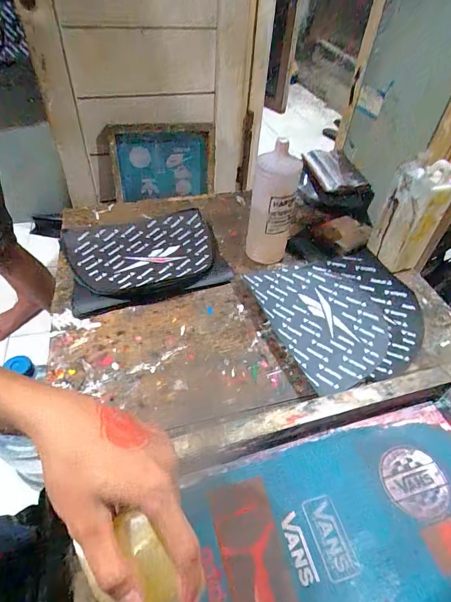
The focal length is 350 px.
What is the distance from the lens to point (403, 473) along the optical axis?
17.82 inches

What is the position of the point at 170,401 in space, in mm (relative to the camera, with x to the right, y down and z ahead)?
(-80, 147, 513)

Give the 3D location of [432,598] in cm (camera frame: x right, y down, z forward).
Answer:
(21.7, 31.2, 36.9)

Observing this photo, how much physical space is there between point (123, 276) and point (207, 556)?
45.3 centimetres

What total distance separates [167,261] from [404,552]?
0.557 m

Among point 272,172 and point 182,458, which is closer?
point 182,458

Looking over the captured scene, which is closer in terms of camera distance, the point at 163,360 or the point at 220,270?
the point at 163,360

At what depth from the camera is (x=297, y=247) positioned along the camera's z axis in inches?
29.86

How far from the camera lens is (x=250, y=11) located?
1271mm

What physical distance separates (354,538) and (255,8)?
5.150ft

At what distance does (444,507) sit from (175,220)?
2.181 feet

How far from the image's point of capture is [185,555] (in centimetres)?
22.5

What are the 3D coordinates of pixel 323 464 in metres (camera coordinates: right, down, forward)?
(0.128, 0.211, 0.455)

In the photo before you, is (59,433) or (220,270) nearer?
(59,433)

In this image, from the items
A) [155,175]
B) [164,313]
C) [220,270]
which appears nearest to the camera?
[164,313]

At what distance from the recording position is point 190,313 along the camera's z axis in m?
0.633

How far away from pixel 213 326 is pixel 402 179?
439 millimetres

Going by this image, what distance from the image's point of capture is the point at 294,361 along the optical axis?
1.841 feet

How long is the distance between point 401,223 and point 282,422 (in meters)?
0.438

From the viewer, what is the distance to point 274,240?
2.452 ft

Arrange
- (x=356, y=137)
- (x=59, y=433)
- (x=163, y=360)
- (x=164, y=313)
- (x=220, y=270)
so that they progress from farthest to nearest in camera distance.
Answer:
1. (x=356, y=137)
2. (x=220, y=270)
3. (x=164, y=313)
4. (x=163, y=360)
5. (x=59, y=433)

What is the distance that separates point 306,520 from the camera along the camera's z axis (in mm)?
409

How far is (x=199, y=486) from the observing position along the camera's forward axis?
42.6 centimetres
